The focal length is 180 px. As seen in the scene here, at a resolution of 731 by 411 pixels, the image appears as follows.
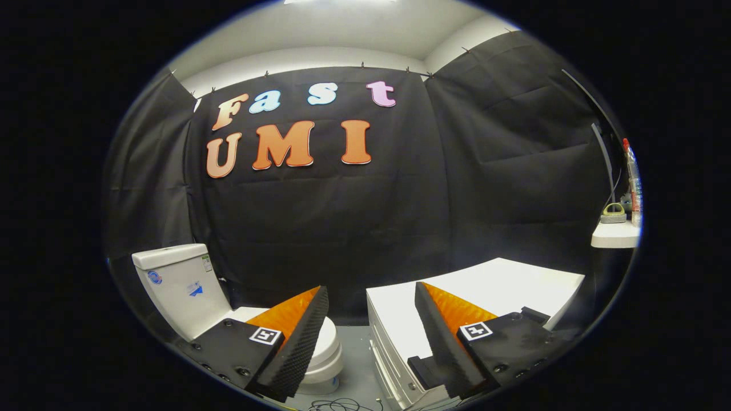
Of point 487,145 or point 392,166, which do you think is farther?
point 392,166

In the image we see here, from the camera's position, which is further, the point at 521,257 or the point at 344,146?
the point at 344,146

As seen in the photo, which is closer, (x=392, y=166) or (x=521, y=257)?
(x=521, y=257)

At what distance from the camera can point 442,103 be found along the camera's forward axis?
1.090m

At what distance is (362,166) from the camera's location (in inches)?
43.87

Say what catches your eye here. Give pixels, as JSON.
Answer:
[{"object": "small white shelf", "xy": [614, 234]}]

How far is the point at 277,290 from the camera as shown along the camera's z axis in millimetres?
1075

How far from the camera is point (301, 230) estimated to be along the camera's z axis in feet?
3.524

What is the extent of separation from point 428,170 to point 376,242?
0.641 meters

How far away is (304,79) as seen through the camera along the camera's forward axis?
102.7 cm

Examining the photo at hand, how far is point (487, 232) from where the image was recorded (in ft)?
3.021

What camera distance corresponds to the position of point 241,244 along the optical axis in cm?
104.1

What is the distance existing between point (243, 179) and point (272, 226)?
43.2 cm

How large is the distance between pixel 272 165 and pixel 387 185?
30.12 inches

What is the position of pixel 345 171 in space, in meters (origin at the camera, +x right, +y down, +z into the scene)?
(-0.156, -0.261, 1.101)

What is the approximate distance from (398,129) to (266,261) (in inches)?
53.85

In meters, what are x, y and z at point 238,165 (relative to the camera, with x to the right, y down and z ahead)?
(-0.925, -0.348, 1.004)

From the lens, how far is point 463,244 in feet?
3.592
